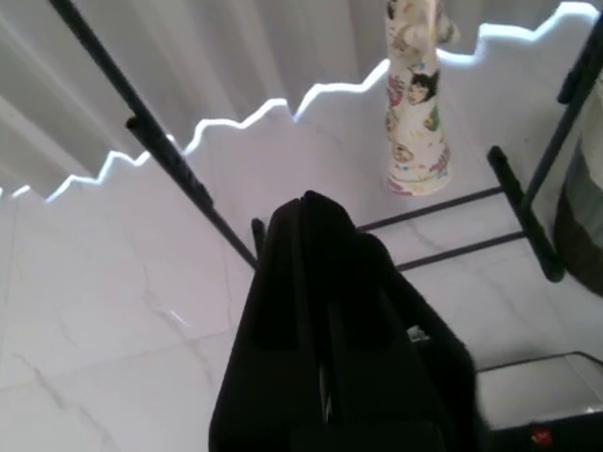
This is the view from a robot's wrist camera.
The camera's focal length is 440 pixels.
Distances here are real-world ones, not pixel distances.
Judging from the image, how far is pixel <412, 181> from pixel <275, 167>? Roughly is fine. -> Approximately 0.8 m.
If I'm looking through this camera, how far away is pixel <275, 167>? Roughly is fine. -> Approximately 1.4 m.
Depth to pixel <412, 181>, please. Roughly is fine. -> Approximately 0.6 m.
how far is pixel <74, 239> from pixel <273, 180> in real life
Roughly is fine. -> Approximately 0.7 m.
From where this photo was taken, how far away is pixel <343, 193>? Roughly is fine. -> Approximately 1.3 m.
camera to pixel <347, 107> distance pls
Roughly is fine. -> Approximately 1.4 m.
When you look at this picture and think about how far things are from the camera, which would you say is nearer, pixel <273, 180> or pixel <124, 8>? -> Pixel <124, 8>.
